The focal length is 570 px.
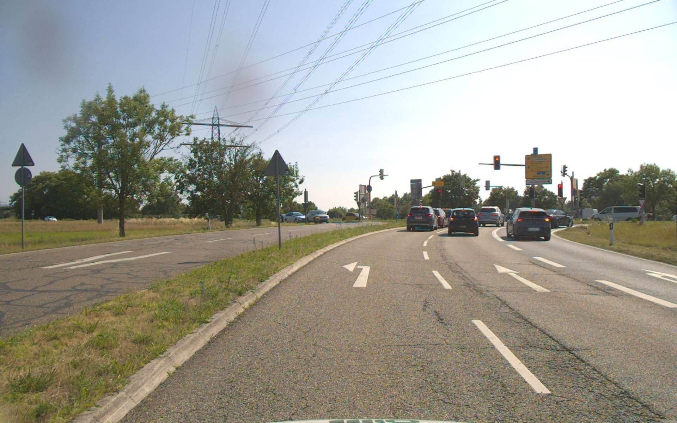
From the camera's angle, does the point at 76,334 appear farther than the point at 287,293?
No

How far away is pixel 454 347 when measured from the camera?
626 centimetres

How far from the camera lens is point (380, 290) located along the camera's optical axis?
1028 cm

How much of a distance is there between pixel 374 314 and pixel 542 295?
355 centimetres

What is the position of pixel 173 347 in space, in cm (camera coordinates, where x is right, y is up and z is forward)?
(-169, -131, 562)

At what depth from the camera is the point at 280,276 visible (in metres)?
11.5

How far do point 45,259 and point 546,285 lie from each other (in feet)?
42.5

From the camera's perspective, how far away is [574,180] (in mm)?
69855

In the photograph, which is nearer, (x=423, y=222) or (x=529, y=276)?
(x=529, y=276)

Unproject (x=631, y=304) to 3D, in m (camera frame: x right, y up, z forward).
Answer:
(4.62, -1.48, 9.16)

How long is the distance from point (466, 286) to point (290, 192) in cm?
3836

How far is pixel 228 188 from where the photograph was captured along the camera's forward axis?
4171 cm

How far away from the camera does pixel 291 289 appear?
33.8 ft

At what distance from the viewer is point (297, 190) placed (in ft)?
165

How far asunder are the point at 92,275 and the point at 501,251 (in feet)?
43.5

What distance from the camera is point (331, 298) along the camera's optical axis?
30.9 feet

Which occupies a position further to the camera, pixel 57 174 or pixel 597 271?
pixel 57 174

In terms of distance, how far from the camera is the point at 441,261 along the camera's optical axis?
15.7 metres

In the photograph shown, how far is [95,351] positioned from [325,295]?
4.88 meters

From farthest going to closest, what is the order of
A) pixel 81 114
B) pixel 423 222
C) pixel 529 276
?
pixel 423 222 > pixel 81 114 > pixel 529 276

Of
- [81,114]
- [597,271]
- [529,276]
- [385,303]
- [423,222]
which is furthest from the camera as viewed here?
[423,222]

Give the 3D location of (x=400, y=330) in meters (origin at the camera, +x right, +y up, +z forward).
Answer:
(0.69, -1.43, 6.98)

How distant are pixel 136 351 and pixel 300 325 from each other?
2368 millimetres
